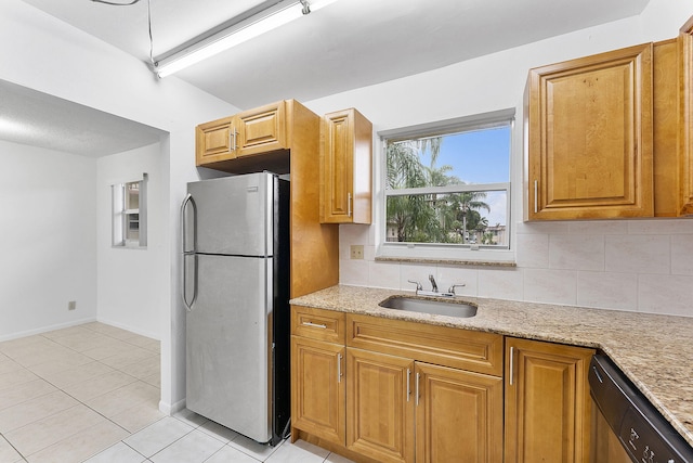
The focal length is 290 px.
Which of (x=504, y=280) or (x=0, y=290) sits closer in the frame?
(x=504, y=280)

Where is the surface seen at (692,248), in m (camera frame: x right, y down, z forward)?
(1.77, 0.09, 1.49)

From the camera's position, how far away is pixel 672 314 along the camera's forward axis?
1521mm

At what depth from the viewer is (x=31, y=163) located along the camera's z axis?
3.61 metres

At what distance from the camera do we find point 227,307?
1890 millimetres

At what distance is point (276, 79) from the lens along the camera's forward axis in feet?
7.44

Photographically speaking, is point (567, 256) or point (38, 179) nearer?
point (567, 256)

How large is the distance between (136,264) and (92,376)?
1.44 metres

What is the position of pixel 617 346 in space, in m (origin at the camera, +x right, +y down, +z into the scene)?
(1.02, 0.43, 1.10)

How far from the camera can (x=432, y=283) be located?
204 centimetres

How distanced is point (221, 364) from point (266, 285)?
658mm

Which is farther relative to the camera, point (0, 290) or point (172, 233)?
point (0, 290)

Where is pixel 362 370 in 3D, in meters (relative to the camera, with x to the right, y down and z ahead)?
(0.09, 0.77, 1.63)

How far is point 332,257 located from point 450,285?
92 centimetres

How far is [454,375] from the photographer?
1.40 metres

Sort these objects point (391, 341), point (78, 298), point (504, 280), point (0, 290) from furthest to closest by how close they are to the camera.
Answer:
1. point (78, 298)
2. point (0, 290)
3. point (504, 280)
4. point (391, 341)

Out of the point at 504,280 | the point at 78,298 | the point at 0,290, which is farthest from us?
the point at 78,298

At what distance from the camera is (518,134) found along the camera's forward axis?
191 centimetres

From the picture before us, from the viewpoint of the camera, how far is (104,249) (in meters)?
4.11

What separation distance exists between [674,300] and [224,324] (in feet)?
8.36

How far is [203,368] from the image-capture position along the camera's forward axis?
2012 mm

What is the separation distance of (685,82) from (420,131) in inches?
53.6

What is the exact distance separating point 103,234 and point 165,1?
3839 millimetres
